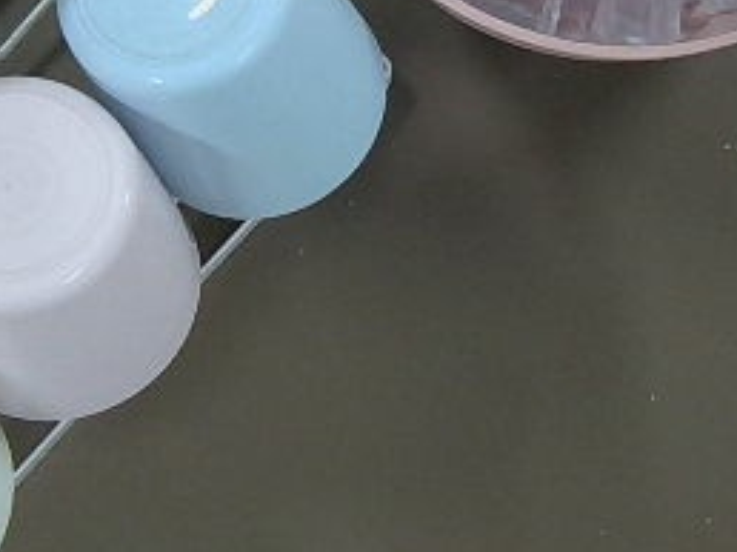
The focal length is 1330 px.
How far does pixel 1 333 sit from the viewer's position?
31.3 centimetres

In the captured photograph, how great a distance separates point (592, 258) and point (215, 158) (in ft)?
0.56

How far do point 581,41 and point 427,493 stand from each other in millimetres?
161

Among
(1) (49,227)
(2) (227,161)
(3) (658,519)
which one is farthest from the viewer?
(3) (658,519)

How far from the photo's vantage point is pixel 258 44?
304 mm

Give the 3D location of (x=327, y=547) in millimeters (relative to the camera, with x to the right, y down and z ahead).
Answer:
(-13, 90, 456)

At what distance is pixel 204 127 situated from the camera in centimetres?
32.2

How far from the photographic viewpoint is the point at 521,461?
457 millimetres

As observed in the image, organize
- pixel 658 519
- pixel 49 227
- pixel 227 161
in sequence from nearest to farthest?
pixel 49 227
pixel 227 161
pixel 658 519

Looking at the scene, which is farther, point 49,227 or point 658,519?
point 658,519

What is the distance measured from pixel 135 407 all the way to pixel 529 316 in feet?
0.45

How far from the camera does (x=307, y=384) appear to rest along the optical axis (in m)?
0.46

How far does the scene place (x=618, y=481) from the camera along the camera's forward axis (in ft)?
1.50

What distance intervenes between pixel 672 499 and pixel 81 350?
221 mm

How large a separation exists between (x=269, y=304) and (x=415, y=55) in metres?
0.10

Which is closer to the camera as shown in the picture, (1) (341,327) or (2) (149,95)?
(2) (149,95)

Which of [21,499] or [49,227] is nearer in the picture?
[49,227]

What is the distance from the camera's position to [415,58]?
46.6cm

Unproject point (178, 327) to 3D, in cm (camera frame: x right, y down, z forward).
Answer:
(-5.1, 1.3, 36.5)

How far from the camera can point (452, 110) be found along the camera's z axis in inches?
18.31

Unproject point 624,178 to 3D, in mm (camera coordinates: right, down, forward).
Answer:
(90, -34, 463)

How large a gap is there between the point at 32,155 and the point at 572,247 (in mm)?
214

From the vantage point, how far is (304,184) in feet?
1.19
